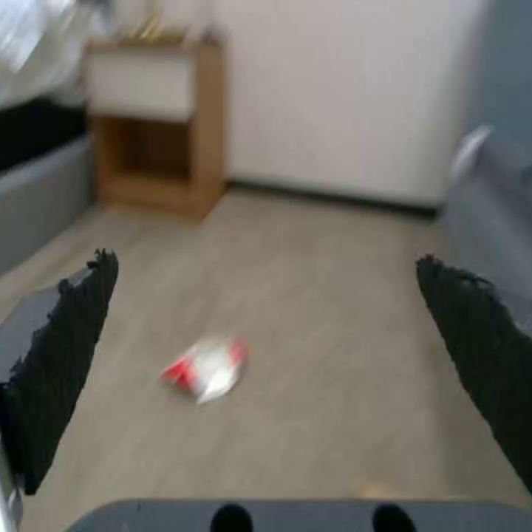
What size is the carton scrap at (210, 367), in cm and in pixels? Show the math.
True span ~ 14.1 cm
Edges: (184, 391), (239, 342)
Apparent span = sqrt((239 - 184)**2 + (391 - 342)**2) = 74 px
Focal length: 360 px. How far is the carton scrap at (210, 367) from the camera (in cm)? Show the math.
Distance = focal length * true span / apparent span = 360 * 14.1 / 74 = 68.6 cm
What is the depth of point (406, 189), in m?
1.315
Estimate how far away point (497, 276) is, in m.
0.689
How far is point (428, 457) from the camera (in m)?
0.596
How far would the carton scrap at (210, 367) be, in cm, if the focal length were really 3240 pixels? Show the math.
Distance = focal length * true span / apparent span = 3240 * 14.1 / 74 = 617.4 cm
